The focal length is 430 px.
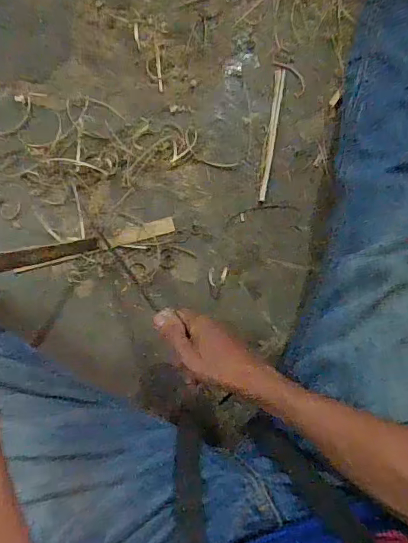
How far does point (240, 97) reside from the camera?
2.270 ft

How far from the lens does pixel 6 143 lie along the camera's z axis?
64.6cm

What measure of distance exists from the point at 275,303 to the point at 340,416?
264 millimetres

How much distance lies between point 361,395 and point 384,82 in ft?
1.45

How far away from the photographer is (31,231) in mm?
630

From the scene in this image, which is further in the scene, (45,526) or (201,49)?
(201,49)

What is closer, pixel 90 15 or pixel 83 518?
pixel 83 518

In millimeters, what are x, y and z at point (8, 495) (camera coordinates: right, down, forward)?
(-147, 169, 324)

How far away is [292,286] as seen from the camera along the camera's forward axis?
665 mm

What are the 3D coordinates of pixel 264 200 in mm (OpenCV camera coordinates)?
(95, -111, 673)

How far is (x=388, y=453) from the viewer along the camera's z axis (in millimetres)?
366

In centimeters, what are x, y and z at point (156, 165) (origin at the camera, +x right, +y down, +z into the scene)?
(-7.2, -16.1, 65.6)

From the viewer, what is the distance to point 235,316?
645 millimetres

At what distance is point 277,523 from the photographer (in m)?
0.35

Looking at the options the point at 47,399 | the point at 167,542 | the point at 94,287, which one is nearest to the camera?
the point at 167,542

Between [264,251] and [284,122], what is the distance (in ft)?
0.70

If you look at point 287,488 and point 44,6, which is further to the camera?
point 44,6

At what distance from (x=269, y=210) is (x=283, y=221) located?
2.7cm

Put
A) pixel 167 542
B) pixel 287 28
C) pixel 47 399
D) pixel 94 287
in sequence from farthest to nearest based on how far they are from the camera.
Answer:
1. pixel 287 28
2. pixel 94 287
3. pixel 47 399
4. pixel 167 542

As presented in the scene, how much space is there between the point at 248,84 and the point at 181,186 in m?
0.21

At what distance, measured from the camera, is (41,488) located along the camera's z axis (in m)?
0.40

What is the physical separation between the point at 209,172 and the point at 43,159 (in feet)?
0.82

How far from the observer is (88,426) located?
1.425ft
